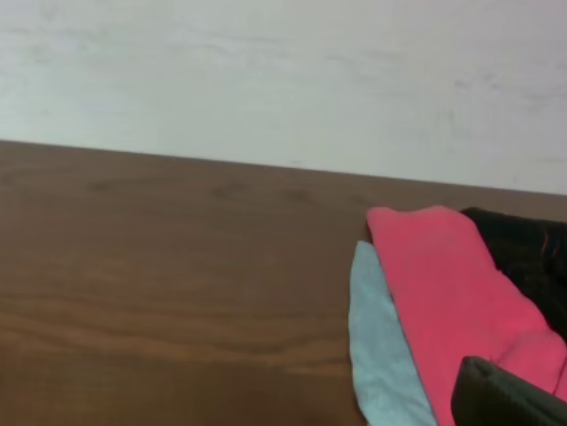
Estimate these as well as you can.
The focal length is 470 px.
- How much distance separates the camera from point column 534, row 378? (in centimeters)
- 33 cm
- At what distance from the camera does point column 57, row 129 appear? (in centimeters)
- 57 cm
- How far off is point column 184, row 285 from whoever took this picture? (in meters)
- 0.38 m
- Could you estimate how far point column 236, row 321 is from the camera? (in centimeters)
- 36 cm
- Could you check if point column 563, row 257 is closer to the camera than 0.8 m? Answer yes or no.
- Yes
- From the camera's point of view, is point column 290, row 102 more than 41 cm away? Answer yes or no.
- Yes
